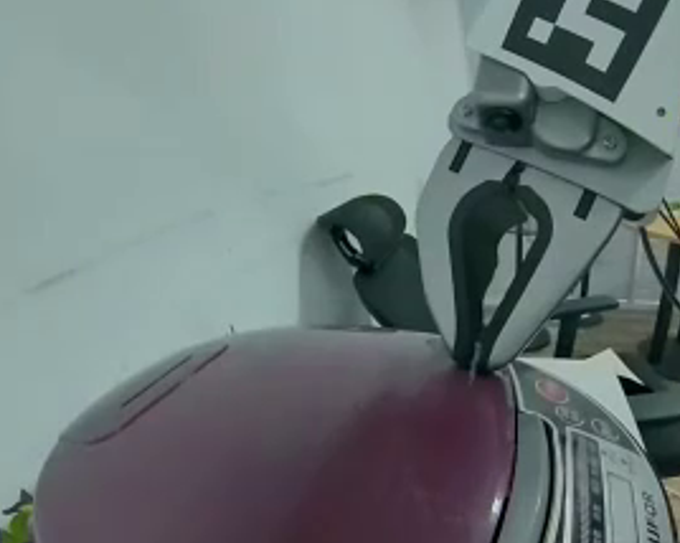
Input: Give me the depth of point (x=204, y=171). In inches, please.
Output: 23.0
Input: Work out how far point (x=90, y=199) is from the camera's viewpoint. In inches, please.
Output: 15.8
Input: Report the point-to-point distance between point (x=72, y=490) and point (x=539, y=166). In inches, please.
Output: 10.5
